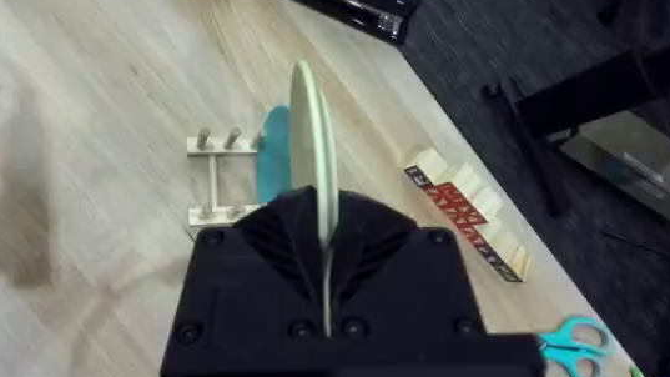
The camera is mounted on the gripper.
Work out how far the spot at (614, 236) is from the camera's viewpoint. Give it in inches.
69.5in.
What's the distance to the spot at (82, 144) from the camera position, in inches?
16.1in.
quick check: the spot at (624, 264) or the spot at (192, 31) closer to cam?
The spot at (192, 31).
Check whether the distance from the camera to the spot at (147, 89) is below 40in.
Yes.
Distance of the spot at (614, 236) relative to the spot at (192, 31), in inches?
71.2in.
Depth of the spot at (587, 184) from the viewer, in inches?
69.5in.
